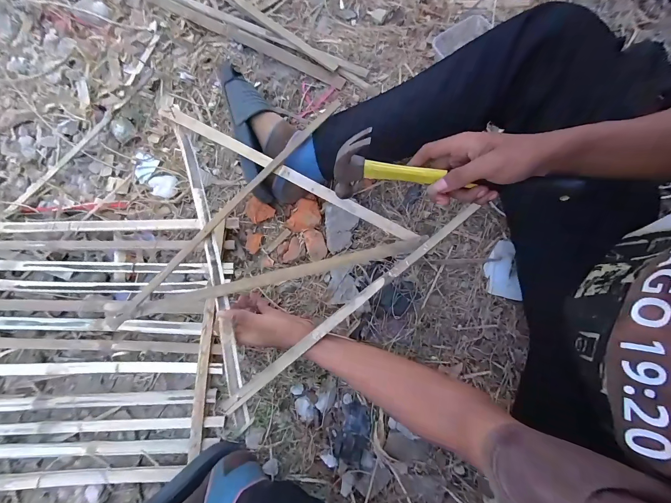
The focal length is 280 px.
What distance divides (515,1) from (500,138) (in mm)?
553

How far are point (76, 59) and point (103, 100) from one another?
13.9cm

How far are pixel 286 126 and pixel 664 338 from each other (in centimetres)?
51.9

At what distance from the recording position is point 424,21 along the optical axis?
0.59 metres

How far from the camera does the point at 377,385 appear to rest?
370mm

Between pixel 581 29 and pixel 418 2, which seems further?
pixel 418 2

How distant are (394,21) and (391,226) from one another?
1.535 feet

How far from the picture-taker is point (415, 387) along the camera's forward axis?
351 millimetres

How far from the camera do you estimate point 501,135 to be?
29.2 centimetres

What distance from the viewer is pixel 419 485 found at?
0.45 m

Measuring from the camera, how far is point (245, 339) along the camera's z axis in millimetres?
428

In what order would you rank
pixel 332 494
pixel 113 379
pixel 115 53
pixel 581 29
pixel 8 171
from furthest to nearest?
1. pixel 115 53
2. pixel 8 171
3. pixel 113 379
4. pixel 332 494
5. pixel 581 29

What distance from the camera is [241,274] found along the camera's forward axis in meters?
0.53

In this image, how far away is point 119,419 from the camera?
18.32 inches

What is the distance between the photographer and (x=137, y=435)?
0.46m

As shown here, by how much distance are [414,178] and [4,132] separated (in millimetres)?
829

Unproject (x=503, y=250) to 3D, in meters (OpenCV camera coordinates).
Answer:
(0.287, -0.003, 0.483)

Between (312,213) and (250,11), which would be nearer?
(312,213)

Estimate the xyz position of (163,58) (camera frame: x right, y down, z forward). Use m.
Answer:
(-0.378, -0.424, 0.620)

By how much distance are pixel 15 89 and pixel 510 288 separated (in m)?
1.07

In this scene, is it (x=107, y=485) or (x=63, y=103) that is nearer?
(x=107, y=485)

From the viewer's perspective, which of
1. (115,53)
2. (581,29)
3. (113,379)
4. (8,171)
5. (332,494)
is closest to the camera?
(581,29)

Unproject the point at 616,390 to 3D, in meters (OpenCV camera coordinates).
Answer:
(0.219, 0.108, 0.221)
